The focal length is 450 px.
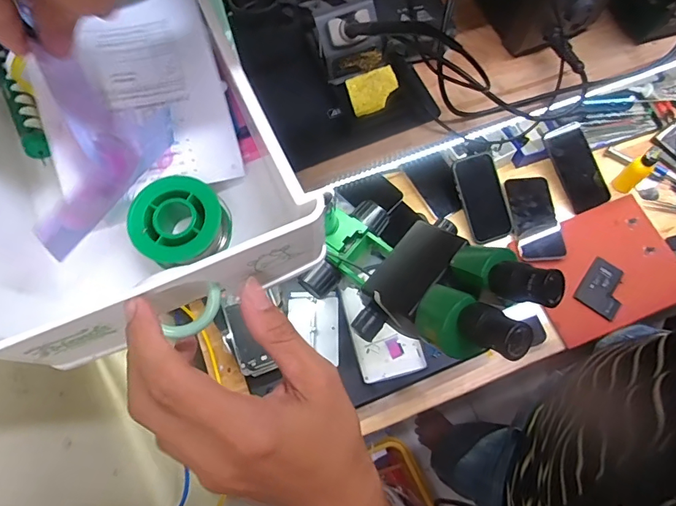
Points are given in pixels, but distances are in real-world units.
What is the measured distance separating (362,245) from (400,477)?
0.818 m

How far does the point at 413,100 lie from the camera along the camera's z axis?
50.1 centimetres

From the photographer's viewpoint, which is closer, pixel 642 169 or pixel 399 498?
pixel 642 169

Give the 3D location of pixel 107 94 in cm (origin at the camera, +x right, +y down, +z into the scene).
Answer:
(-14.4, -10.0, 28.3)

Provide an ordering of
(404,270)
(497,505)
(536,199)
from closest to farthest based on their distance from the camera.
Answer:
1. (404,270)
2. (497,505)
3. (536,199)

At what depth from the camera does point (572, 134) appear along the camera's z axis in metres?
0.779

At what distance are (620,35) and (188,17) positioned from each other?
1.697 ft

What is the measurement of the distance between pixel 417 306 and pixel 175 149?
288mm

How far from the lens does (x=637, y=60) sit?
0.536 meters

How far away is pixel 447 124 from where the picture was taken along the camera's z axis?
0.519 metres

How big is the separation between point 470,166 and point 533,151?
0.121 m

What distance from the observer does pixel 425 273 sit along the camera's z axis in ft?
1.595

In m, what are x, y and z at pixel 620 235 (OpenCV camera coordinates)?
(0.469, -0.029, 0.751)

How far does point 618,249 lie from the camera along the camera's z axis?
742 mm

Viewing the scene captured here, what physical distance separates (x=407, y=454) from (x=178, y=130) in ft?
3.359

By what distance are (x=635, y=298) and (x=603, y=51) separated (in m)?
0.381

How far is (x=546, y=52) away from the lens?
0.537 meters

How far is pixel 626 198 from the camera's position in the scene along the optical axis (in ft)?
2.519

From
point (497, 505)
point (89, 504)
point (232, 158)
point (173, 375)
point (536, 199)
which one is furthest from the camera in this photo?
point (536, 199)

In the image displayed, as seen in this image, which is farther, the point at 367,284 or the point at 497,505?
the point at 497,505

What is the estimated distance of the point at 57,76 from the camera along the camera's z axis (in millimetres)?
236

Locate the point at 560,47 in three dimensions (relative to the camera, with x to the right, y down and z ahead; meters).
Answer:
(0.251, -0.232, 0.509)

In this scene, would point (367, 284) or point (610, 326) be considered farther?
point (610, 326)
